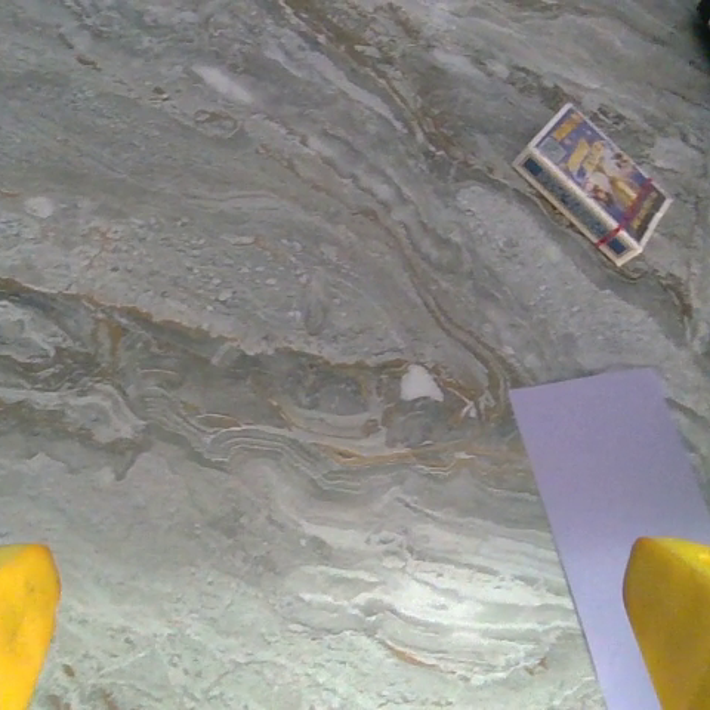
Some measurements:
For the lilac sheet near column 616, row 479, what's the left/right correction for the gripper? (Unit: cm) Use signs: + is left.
-14.0
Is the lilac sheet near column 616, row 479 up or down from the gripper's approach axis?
down
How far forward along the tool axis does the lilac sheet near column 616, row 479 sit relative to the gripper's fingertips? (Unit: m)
0.166
